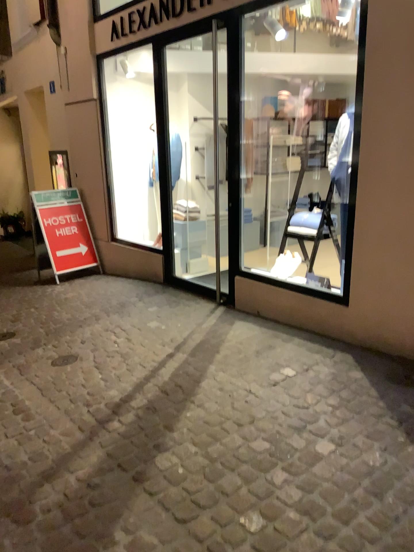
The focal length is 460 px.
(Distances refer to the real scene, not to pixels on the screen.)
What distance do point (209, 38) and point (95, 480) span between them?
3409 millimetres

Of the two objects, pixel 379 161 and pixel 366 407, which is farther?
pixel 379 161

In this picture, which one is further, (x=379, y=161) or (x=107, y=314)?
(x=107, y=314)

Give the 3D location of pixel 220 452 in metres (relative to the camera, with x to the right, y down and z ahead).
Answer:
(0.07, 0.87, 2.18)

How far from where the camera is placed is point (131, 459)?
7.15ft

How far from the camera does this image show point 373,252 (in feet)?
10.1

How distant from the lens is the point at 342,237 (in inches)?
148

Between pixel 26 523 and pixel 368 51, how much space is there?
3.07 meters

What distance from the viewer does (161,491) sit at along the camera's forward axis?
1938mm

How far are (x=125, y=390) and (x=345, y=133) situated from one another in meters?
2.51

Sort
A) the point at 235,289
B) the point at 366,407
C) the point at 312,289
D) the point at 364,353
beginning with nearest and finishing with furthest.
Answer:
the point at 366,407 → the point at 364,353 → the point at 312,289 → the point at 235,289

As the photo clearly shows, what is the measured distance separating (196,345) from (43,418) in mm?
1291

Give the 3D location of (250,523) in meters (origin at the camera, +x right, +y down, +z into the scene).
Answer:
(0.17, 0.96, 1.73)

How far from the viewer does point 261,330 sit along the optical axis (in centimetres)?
374

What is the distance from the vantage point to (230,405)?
260 centimetres

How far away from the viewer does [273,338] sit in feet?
11.7

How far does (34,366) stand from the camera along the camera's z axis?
3334 millimetres

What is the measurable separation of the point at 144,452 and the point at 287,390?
37.3 inches

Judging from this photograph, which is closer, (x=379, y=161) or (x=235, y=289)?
(x=379, y=161)

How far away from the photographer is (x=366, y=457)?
2.06m

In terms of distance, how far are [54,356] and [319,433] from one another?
2123 millimetres

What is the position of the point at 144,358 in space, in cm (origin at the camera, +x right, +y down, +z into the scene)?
(-45, 64, 335)

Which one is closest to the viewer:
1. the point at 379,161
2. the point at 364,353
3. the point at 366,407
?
the point at 366,407
